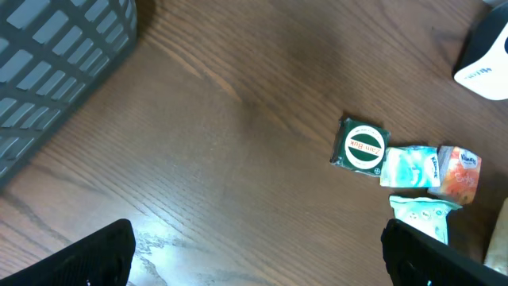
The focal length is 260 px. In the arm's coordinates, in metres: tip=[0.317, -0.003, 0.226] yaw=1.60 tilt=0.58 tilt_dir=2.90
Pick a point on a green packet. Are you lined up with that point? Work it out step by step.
Green packet: at (360, 143)
Spot straight below the gripper: (222, 188)
Gap right in the picture: about 0.173 m
Gap up in the picture: about 0.059 m
Picture right, in the arm's axes = (cos(yaw), sin(yaw)) = (cos(1.60), sin(1.60)) = (-0.029, 1.000)
Picture up, in the arm's axes = (-sin(yaw), cos(yaw)) = (-1.000, -0.029)
Move = gap right * picture right + gap up * picture up = 0.173 * (-0.029, 1.000) + 0.059 * (-1.000, -0.029) = (-0.064, 0.171) m
Goal = tip + move = (0.317, -0.003) + (-0.064, 0.171) = (0.253, 0.168) m
Length of the move = sqrt((-0.064)^2 + 0.171^2) = 0.183 m
Lined up (within 0.02 m)? 0.183 >= 0.02, so no
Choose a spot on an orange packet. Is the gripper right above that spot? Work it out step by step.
Orange packet: at (459, 161)
Spot straight below the gripper: (222, 188)
Gap right in the picture: about 0.314 m
Gap up in the picture: about 0.037 m
Picture right, in the arm's axes = (cos(yaw), sin(yaw)) = (cos(1.60), sin(1.60)) = (-0.029, 1.000)
Picture up, in the arm's axes = (-sin(yaw), cos(yaw)) = (-1.000, -0.029)
Move = gap right * picture right + gap up * picture up = 0.314 * (-0.029, 1.000) + 0.037 * (-1.000, -0.029) = (-0.046, 0.313) m
Goal = tip + move = (0.317, -0.003) + (-0.046, 0.313) = (0.271, 0.310) m
Length of the move = sqrt((-0.046)^2 + 0.313^2) = 0.316 m
Lined up (within 0.02 m)? 0.316 >= 0.02, so no
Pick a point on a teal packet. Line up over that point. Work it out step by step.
Teal packet: at (409, 171)
Spot straight below the gripper: (222, 188)
Gap right in the picture: about 0.239 m
Gap up in the picture: about 0.024 m
Picture right, in the arm's axes = (cos(yaw), sin(yaw)) = (cos(1.60), sin(1.60)) = (-0.029, 1.000)
Picture up, in the arm's axes = (-sin(yaw), cos(yaw)) = (-1.000, -0.029)
Move = gap right * picture right + gap up * picture up = 0.239 * (-0.029, 1.000) + 0.024 * (-1.000, -0.029) = (-0.031, 0.238) m
Goal = tip + move = (0.317, -0.003) + (-0.031, 0.238) = (0.286, 0.235) m
Length of the move = sqrt((-0.031)^2 + 0.238^2) = 0.240 m
Lined up to begin with (within 0.02 m)? 0.240 >= 0.02, so no
